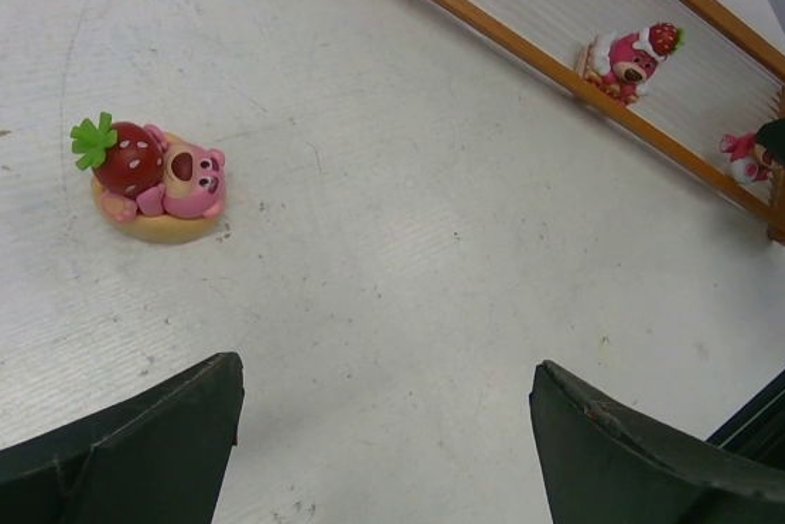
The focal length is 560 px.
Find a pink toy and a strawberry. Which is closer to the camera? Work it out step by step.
Pink toy: pixel (750, 166), depth ≈ 43.3 cm
Strawberry: pixel (120, 152), depth ≈ 22.9 cm
Compare the depths: 22.9 < 43.3
Answer: strawberry
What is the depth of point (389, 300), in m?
0.33
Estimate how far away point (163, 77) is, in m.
0.30
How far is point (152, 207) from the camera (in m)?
0.25
